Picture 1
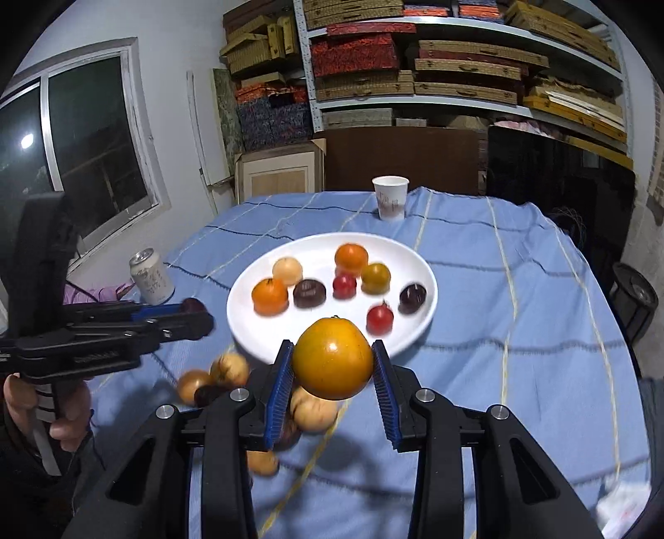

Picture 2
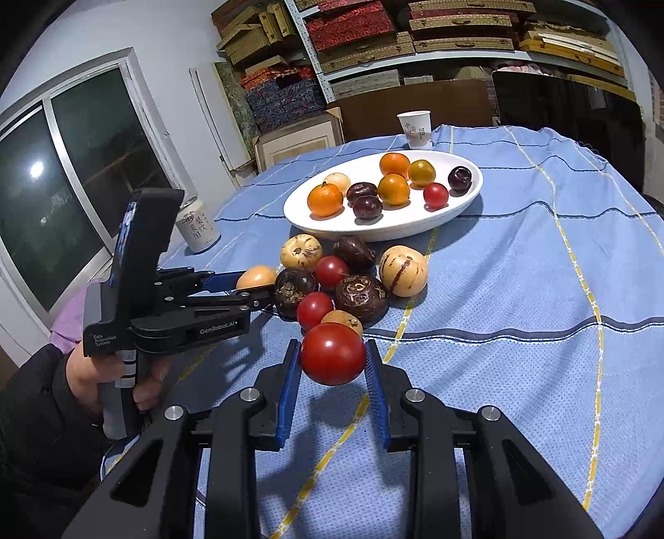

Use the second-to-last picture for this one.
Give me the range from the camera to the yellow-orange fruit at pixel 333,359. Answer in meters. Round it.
0.10 m
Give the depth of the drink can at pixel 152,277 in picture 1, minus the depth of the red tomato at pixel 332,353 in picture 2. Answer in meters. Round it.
0.24 m
